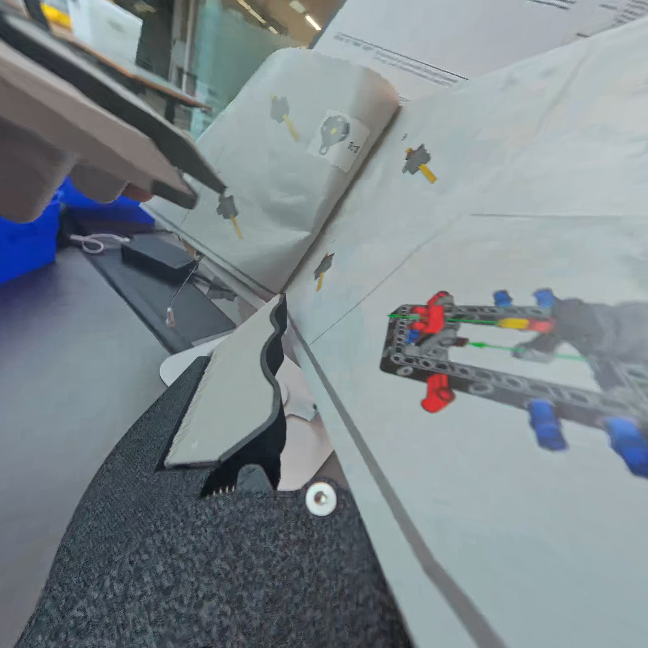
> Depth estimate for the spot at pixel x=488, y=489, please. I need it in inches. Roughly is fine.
2 inches
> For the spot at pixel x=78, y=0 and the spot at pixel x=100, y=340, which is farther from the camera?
The spot at pixel x=78, y=0
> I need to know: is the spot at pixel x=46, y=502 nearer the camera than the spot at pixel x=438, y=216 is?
No
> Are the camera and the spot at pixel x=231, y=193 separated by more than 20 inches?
No
